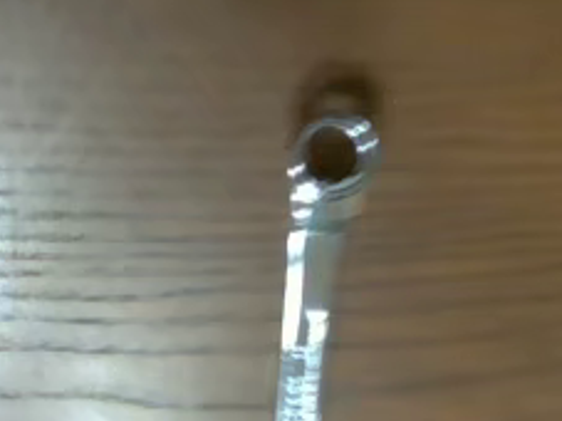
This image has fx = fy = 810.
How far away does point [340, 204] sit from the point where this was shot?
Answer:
Roughly 0.191 m.
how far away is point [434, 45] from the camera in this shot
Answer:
Depth: 0.178 m.
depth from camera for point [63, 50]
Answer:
Depth: 0.173 m.
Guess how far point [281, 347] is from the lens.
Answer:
0.208 m, roughly.
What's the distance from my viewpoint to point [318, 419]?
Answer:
Looks like 0.218 m.
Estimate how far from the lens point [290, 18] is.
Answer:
Approximately 0.173 m.
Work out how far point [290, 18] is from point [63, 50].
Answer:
0.050 m
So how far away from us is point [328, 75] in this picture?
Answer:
Close to 0.179 m.
